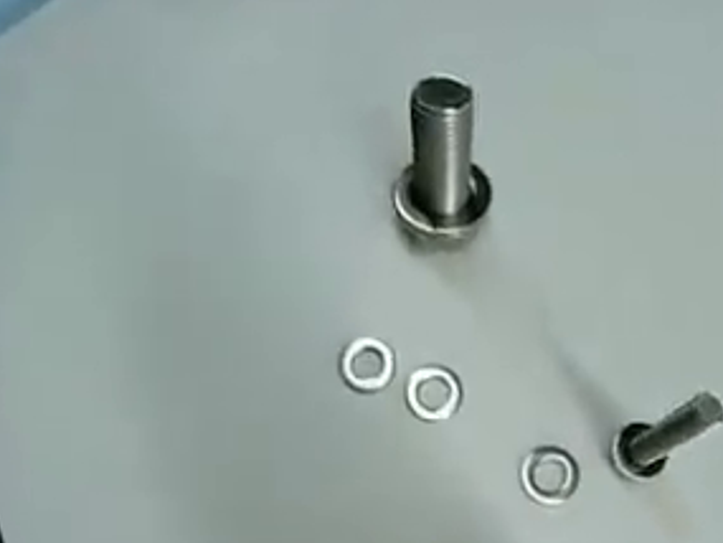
[request] Depth of the upright thick threaded steel stud at [440, 158] from the viewer?
[a] 0.117 metres
[b] 0.083 metres
[c] 0.166 metres
[d] 0.235 metres
[reply] c
[request] For this image, determine the depth of the spot at [318, 143].
[a] 0.237 metres
[b] 0.562 metres
[c] 0.365 metres
[reply] a
[request] How far is the upright thick threaded steel stud at [440, 158] from the spot at [320, 191]?
[a] 0.071 metres
[b] 0.045 metres
[c] 0.172 metres
[d] 0.110 metres
[reply] a
[request] Give the depth of the spot at [115, 359] relative to the camera.
[a] 0.935 metres
[b] 0.432 metres
[c] 0.092 metres
[d] 0.200 metres
[reply] d
[request] Is the separation between the spot at [199, 191] and the camera under 0.09 metres?
[a] Yes
[b] No
[reply] b
